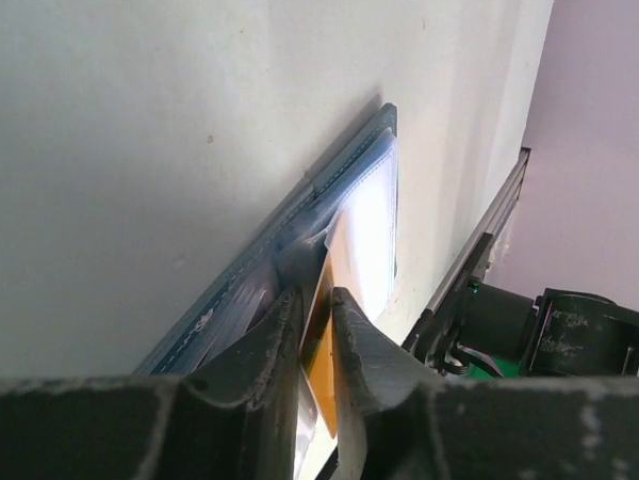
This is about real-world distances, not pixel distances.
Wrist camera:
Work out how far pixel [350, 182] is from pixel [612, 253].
around 641 millimetres

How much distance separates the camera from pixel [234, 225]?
around 124 millimetres

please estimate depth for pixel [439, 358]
around 393 millimetres

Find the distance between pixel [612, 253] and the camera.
around 647 millimetres

